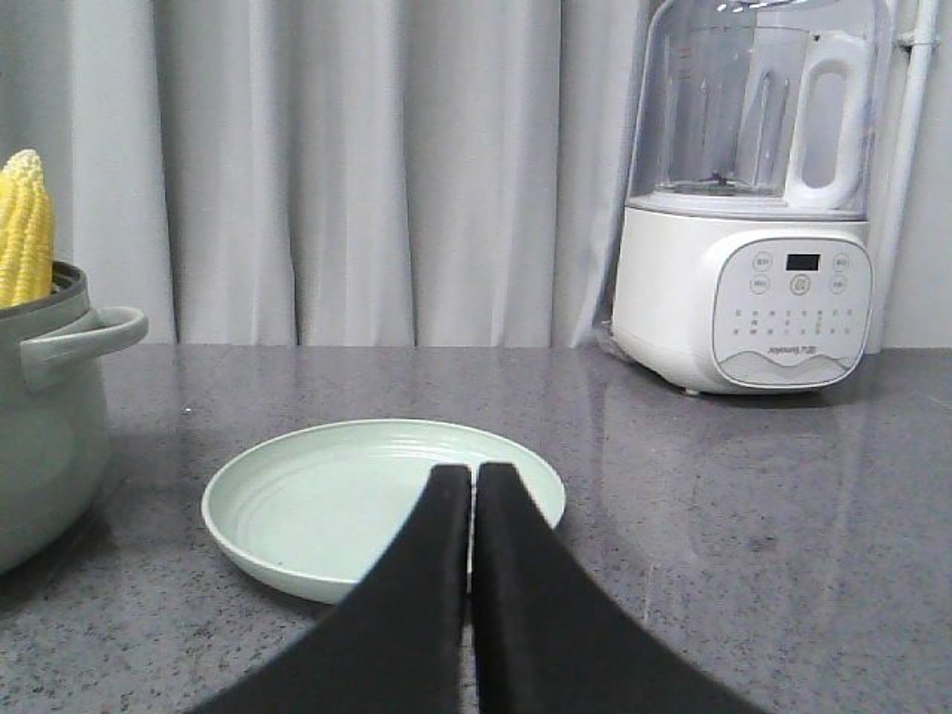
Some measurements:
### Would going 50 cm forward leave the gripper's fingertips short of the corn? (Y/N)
N.

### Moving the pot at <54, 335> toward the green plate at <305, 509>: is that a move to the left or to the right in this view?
Right.

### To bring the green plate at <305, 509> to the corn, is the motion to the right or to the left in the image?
Left.

